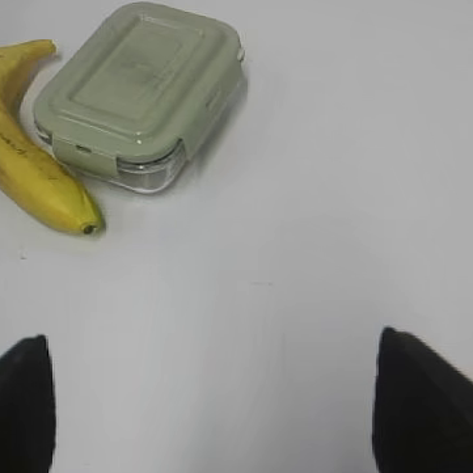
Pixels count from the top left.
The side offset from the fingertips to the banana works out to 11.2 cm left.
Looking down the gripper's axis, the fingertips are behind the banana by 29.0 cm.
